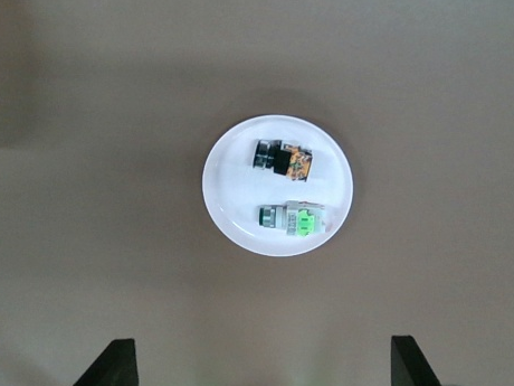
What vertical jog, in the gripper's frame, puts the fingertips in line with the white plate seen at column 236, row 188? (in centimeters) up by 1.4
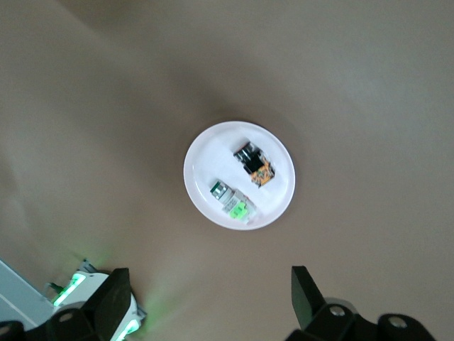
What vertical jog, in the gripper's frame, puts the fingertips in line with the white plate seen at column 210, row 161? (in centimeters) up by 4.2
